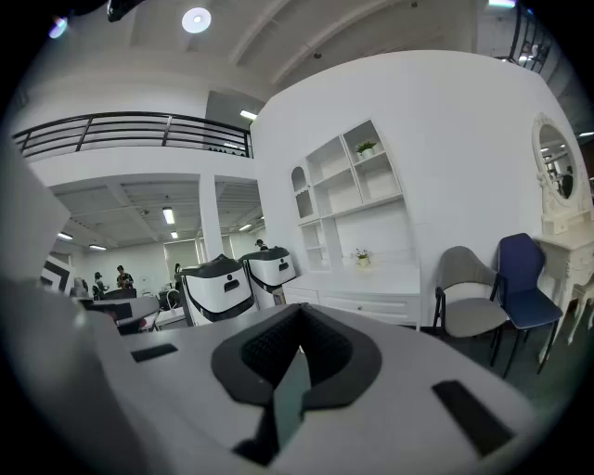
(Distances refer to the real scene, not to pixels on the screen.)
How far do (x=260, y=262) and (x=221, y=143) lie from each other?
97.62 inches

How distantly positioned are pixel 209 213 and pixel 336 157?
69.15 inches

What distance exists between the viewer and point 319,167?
1394mm

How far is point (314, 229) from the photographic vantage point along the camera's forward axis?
5.134ft

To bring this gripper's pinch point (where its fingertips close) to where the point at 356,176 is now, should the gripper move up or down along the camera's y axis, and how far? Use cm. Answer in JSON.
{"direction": "up", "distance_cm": 50.8}

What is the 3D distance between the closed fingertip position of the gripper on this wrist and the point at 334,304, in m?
0.827

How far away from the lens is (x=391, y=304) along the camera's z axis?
0.583 meters

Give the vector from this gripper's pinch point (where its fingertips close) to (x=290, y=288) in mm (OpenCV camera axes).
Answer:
(-64, 347, 976)

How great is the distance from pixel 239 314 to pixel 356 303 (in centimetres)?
97.4

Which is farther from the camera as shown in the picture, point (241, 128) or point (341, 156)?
point (241, 128)

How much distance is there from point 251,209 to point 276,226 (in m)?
2.940

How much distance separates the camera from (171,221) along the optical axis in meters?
2.748

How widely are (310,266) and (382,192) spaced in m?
0.962

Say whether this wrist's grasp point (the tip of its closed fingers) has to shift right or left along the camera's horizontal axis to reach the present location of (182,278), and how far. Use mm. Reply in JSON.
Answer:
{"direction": "left", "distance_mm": 1028}

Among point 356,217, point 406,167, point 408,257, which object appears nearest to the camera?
point 406,167

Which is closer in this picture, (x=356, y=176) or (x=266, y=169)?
(x=356, y=176)

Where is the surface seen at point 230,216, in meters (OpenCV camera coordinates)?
(-2.520, -0.777, 4.795)

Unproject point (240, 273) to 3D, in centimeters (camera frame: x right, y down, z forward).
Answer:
(-55.8, 33.4, 125.3)

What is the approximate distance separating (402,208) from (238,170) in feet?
7.835

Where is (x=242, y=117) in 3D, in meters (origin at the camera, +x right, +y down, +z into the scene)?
(-1.384, -2.923, 2.653)

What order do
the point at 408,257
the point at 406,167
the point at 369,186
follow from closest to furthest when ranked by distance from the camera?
the point at 406,167 → the point at 408,257 → the point at 369,186

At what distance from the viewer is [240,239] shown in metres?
6.429

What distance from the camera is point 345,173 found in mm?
1069

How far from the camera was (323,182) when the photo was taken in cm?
119.8

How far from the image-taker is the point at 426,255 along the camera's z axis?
79.3cm

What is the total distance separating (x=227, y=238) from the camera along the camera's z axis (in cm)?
617.7

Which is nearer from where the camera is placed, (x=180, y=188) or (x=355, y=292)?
(x=355, y=292)
